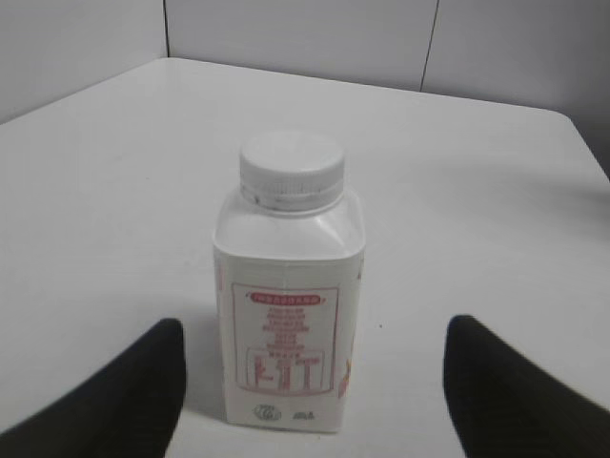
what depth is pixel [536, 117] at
It's roughly 625 mm from the lens.
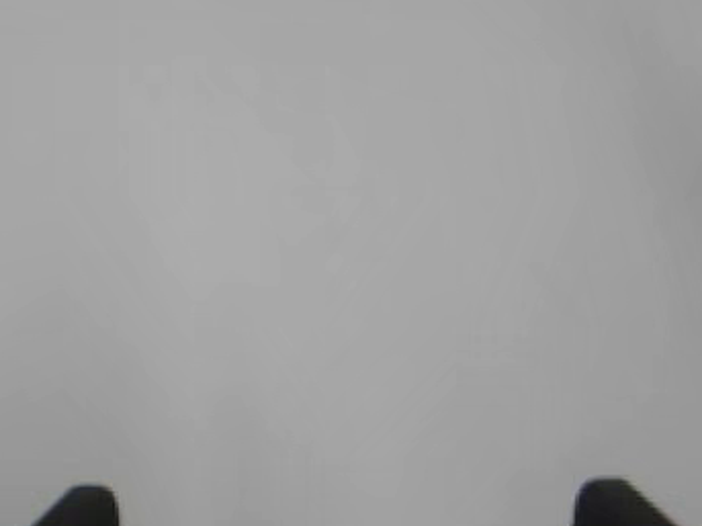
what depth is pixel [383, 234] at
It's roughly 487 mm from the lens.
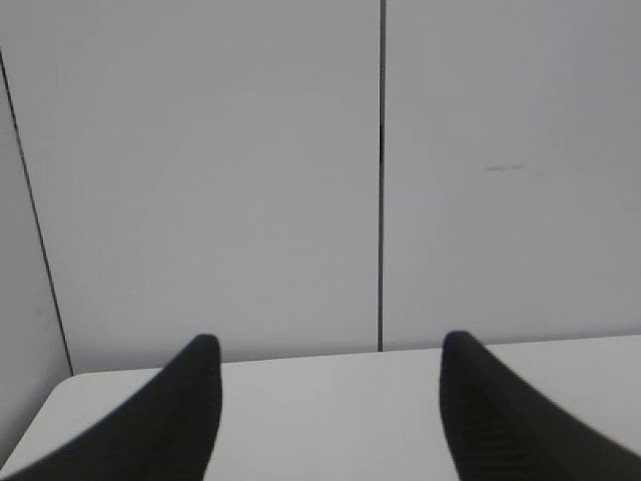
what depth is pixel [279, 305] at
It's roughly 620 mm from the lens.
